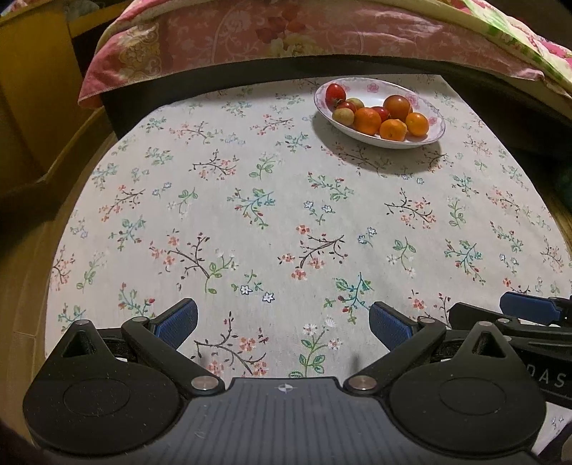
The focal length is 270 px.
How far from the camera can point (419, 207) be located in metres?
0.25

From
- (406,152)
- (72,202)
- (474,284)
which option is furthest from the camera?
(72,202)

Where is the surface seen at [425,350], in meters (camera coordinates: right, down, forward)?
(0.045, 0.034, 0.071)

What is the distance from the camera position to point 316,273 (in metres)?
0.21

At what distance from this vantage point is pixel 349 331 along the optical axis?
0.19m

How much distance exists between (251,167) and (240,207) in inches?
2.35

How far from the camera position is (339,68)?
0.38 m

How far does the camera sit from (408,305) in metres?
0.20

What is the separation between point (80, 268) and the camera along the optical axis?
0.21 m

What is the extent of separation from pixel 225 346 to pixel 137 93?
43.5 cm

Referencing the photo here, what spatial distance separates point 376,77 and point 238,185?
337mm

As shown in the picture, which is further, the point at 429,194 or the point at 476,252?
the point at 429,194

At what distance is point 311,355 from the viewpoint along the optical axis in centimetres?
17.8

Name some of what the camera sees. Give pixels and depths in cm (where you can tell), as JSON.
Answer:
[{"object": "floral tablecloth", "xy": [250, 200], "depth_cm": 26.0}, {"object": "pink quilt", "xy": [250, 32], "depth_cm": 32.3}, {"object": "yellow wooden cabinet", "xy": [32, 89]}]

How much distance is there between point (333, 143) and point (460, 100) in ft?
1.12

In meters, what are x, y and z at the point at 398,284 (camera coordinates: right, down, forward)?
(0.094, 0.035, 0.207)

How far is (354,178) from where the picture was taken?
0.906 ft

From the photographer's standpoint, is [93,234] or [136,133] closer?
[93,234]
